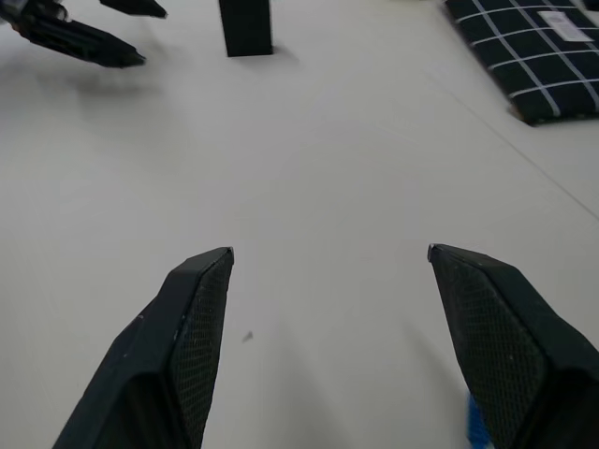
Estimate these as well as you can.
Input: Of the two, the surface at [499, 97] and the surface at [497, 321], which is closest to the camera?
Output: the surface at [497, 321]
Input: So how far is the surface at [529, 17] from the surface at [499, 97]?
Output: 3.9 inches
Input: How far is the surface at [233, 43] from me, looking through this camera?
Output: 12.8 inches
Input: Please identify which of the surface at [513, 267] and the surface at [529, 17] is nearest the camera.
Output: the surface at [513, 267]
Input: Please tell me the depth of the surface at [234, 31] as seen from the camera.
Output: 12.5 inches
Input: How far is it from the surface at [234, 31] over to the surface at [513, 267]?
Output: 12.4 inches
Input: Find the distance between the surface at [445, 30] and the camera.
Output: 14.8 inches
